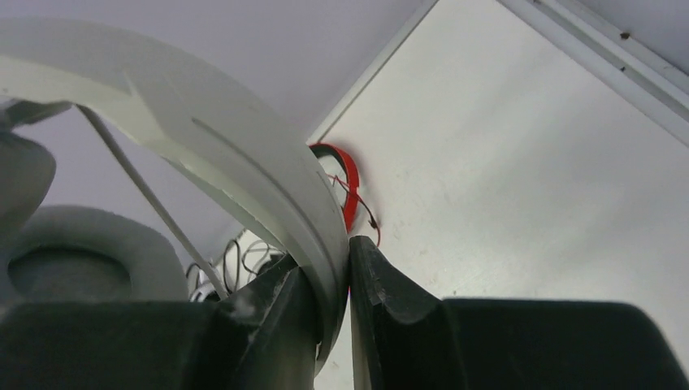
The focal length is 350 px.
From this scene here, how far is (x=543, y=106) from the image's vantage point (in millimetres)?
452

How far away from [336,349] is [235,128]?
0.623m

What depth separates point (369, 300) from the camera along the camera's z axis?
7.6cm

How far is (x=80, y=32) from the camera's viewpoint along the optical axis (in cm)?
7.8

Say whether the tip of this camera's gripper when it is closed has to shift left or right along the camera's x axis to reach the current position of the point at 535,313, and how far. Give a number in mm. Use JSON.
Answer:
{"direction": "right", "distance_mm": 21}

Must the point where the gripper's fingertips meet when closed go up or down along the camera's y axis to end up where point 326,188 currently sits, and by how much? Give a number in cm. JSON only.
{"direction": "up", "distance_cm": 2.0}

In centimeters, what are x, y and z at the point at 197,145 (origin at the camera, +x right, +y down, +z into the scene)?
(-3.2, -1.1, 7.7)

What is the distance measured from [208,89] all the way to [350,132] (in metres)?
0.570

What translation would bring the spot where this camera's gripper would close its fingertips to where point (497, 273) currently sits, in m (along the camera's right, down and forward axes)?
(0.213, 0.088, 0.324)

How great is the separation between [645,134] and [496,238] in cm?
20.1

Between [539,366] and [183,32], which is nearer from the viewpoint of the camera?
[539,366]

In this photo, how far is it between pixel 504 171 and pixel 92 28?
1.591 ft

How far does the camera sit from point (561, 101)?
439 millimetres

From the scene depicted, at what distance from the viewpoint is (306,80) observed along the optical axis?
0.589 m

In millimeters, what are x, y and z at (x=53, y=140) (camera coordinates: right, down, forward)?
(-377, -70, 454)

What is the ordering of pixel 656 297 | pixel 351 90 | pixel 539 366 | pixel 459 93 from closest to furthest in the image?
1. pixel 539 366
2. pixel 656 297
3. pixel 459 93
4. pixel 351 90

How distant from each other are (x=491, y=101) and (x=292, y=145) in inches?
18.37

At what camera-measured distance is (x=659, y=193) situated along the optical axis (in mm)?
377

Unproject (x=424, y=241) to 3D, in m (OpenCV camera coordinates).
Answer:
(0.127, 0.073, 0.543)

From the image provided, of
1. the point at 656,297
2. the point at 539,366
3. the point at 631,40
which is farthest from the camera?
the point at 631,40

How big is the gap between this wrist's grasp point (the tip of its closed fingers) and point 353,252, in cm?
3.4

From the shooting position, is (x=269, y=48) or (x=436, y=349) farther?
(x=269, y=48)

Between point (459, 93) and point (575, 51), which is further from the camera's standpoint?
point (459, 93)

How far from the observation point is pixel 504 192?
47.5 centimetres

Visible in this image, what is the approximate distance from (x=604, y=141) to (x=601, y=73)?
0.275 ft

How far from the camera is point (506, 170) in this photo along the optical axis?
0.476 meters

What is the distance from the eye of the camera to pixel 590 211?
16.28 inches
